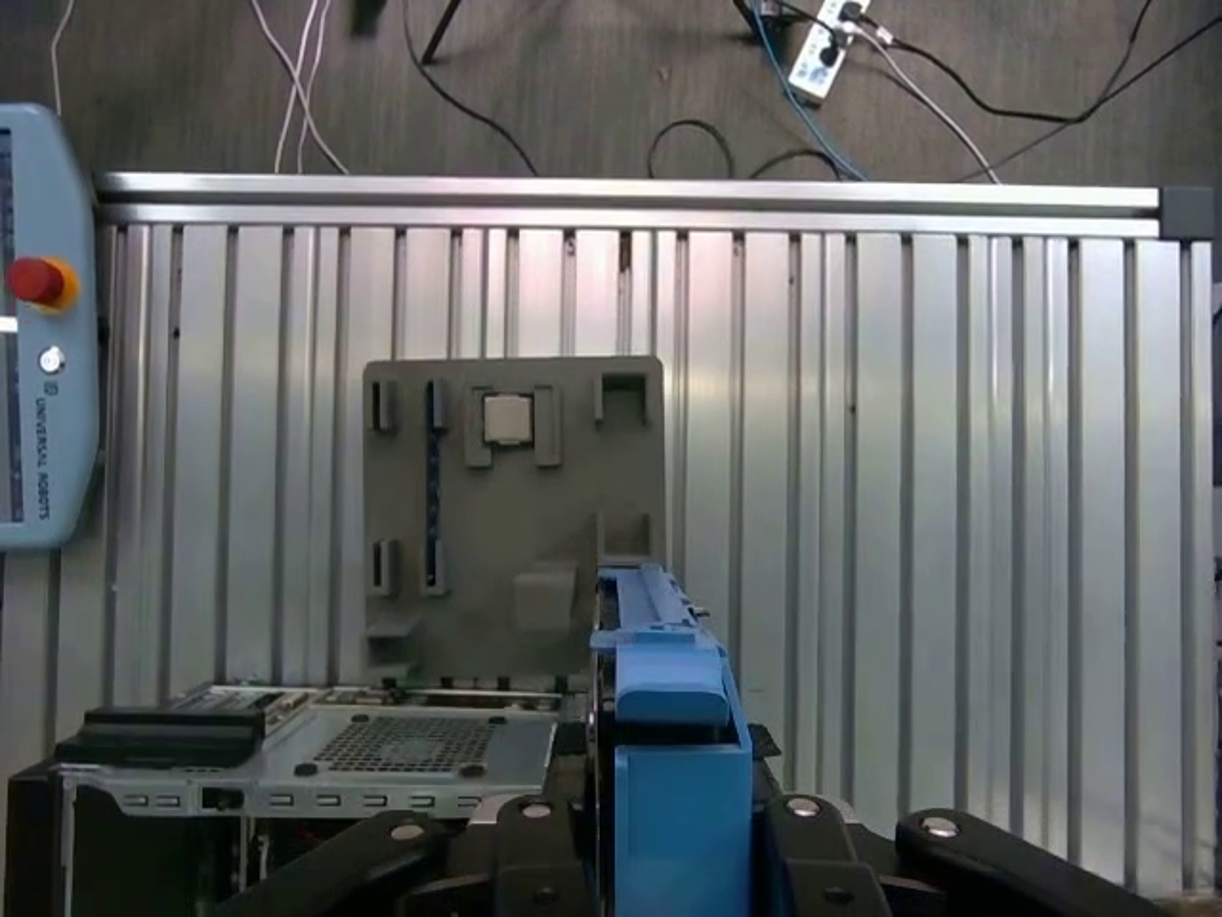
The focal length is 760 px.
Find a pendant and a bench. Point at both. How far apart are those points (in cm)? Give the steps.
Pendant: at (39, 325), depth ≈ 49.5 cm
Bench: at (917, 478), depth ≈ 53.2 cm
Gap in the image plane ≈ 60.3 cm
Depth gap = 53.2 - 49.5 = 3.7 cm
Distance = sqrt(gap in the image plane^2 + depth gap^2) = sqrt(60.3^2 + 3.7^2) = 60.4 cm
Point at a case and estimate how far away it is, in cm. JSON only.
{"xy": [287, 736], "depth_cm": 41.2}
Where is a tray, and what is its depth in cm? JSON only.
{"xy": [573, 478], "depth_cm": 52.2}
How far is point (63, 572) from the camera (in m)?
0.529
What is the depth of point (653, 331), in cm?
53.6
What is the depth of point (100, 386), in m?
0.531
